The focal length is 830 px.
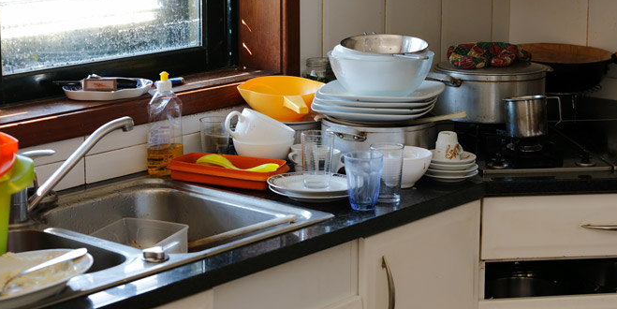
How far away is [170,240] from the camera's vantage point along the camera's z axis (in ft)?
5.29

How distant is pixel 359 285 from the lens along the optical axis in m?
1.61

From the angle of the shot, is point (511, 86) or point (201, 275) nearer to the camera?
point (201, 275)

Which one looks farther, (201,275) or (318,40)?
(318,40)

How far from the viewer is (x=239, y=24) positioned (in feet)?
7.63

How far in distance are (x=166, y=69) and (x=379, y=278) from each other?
886 mm

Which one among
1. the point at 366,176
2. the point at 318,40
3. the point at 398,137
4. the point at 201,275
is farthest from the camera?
the point at 318,40

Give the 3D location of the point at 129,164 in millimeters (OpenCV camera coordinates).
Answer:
(-408, 22, 1892)

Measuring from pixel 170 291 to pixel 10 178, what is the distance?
329mm

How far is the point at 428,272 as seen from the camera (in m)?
1.76

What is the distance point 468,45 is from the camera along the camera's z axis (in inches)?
89.2

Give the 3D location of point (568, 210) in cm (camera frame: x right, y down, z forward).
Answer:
(58, 12, 185)

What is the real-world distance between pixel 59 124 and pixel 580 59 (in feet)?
5.33

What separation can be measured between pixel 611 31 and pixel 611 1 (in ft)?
0.30

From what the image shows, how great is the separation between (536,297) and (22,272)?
118 centimetres

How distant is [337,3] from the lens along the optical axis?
2.33m

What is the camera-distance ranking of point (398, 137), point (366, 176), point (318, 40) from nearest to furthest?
point (366, 176)
point (398, 137)
point (318, 40)

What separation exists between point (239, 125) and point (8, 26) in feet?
1.81

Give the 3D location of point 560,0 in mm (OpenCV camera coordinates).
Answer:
(819, -501, 2695)

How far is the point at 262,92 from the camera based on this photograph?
2.14 meters

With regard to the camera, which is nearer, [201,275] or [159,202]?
[201,275]

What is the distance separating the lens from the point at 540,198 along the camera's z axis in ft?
6.04

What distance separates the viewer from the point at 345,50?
195cm
